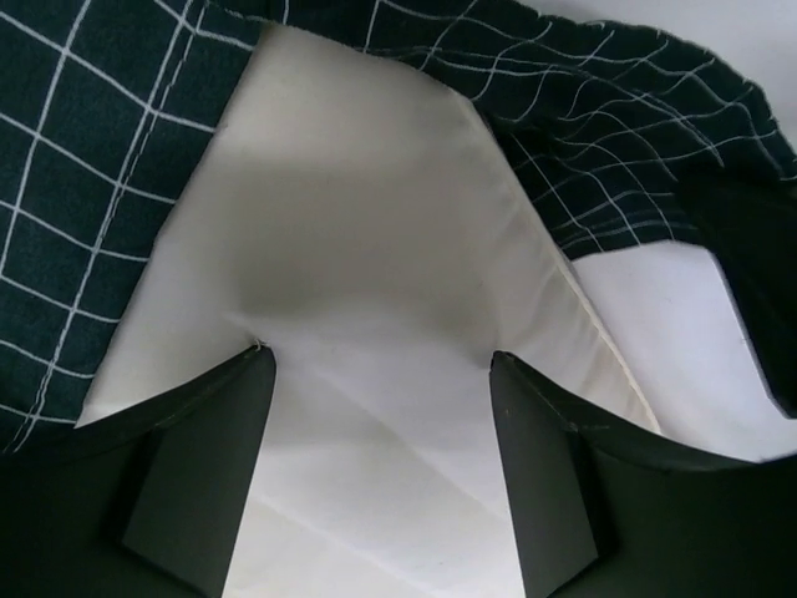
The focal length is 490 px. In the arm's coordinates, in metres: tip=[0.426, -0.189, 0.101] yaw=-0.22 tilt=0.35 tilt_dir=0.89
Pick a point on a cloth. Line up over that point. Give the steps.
Cloth: pixel (108, 127)
Going straight down, the gripper lands at: (377, 343)
Error right in the picture: about -0.061 m
Error up in the picture: about 0.068 m
Picture right, in the arm's axes = (cos(yaw), sin(yaw)) = (cos(-0.22), sin(-0.22)) = (0.976, -0.218)
Picture up, in the arm's axes = (-sin(yaw), cos(yaw)) = (0.218, 0.976)
Move = error right * picture right + error up * picture up = -0.061 * (0.976, -0.218) + 0.068 * (0.218, 0.976) = (-0.045, 0.080) m
Goal = tip + move = (0.426, -0.189) + (-0.045, 0.080) = (0.381, -0.109) m
Distance to move = sqrt((-0.045)^2 + 0.080^2) = 0.092 m
Already lined up (within 0.02 m)? 0.092 >= 0.02, so no
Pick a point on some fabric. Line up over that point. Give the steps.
Fabric: pixel (382, 262)
Going straight down, the gripper lands at: (377, 343)
Error right in the picture: about 0.002 m
Error up in the picture: about 0.027 m
Picture right, in the arm's axes = (cos(yaw), sin(yaw)) = (cos(-0.22), sin(-0.22)) = (0.976, -0.218)
Picture up, in the arm's axes = (-sin(yaw), cos(yaw)) = (0.218, 0.976)
Move = error right * picture right + error up * picture up = 0.002 * (0.976, -0.218) + 0.027 * (0.218, 0.976) = (0.008, 0.026) m
Goal = tip + move = (0.426, -0.189) + (0.008, 0.026) = (0.434, -0.163) m
Distance to move = sqrt(0.008^2 + 0.026^2) = 0.027 m
Already lined up (within 0.02 m)? 0.027 >= 0.02, so no
